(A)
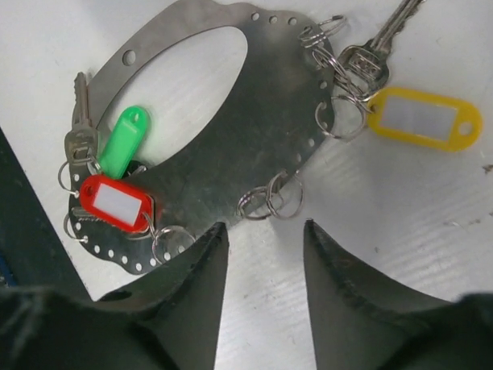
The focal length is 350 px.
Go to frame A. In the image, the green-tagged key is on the left.
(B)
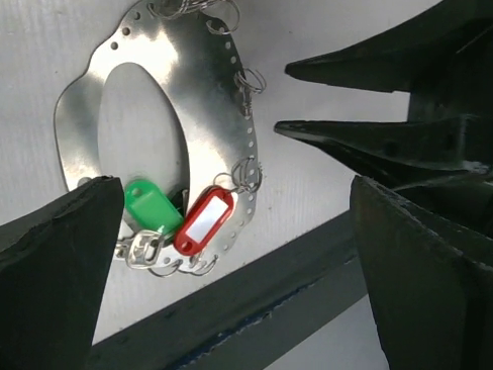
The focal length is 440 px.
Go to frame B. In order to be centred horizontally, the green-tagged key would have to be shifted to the right.
